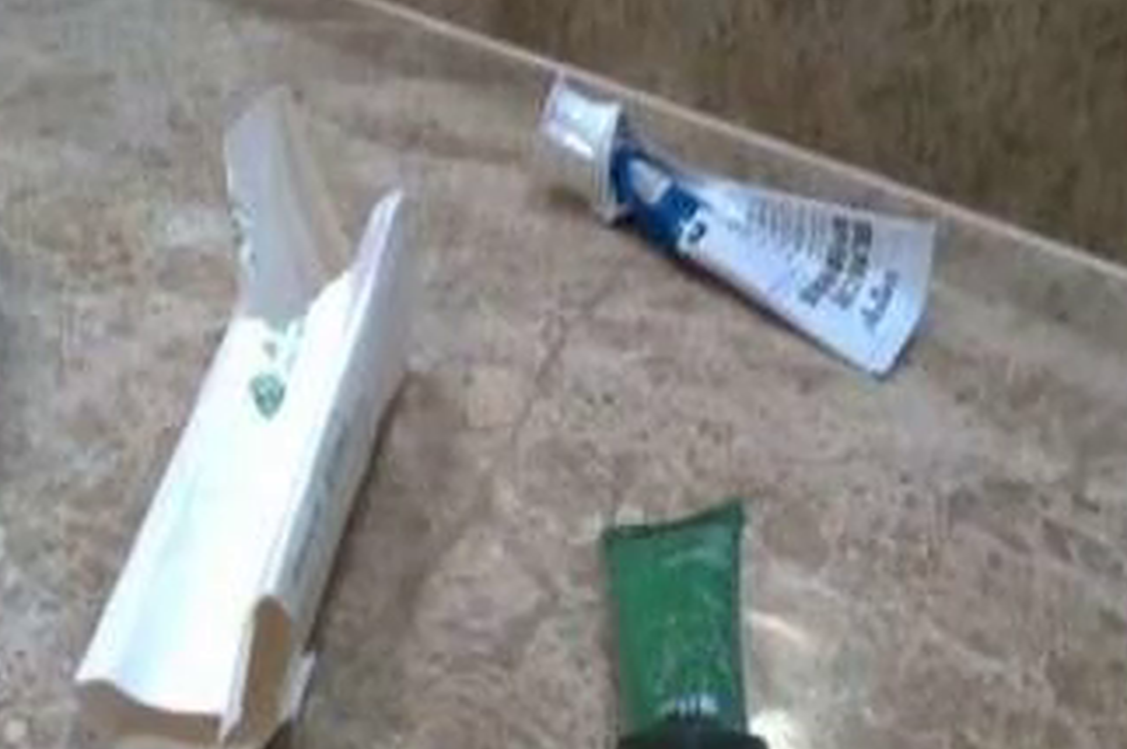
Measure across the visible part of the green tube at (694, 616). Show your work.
Real span ≈ 3.1 cm
Edge pixels: (615, 618), (741, 615)
Apparent span = √((741 − 615)² + (618 − 615)²) = 126 px
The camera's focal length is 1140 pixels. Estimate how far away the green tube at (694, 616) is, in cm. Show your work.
Distance from the camera = focal length × real span / apparent span = 1140 × 3.1 / 126 = 28.0 cm
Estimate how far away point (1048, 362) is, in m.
0.370
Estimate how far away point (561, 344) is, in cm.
36.5
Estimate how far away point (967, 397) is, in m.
0.355
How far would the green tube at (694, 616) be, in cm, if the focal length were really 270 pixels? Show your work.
Distance from the camera = focal length × real span / apparent span = 270 × 3.1 / 126 = 6.6 cm
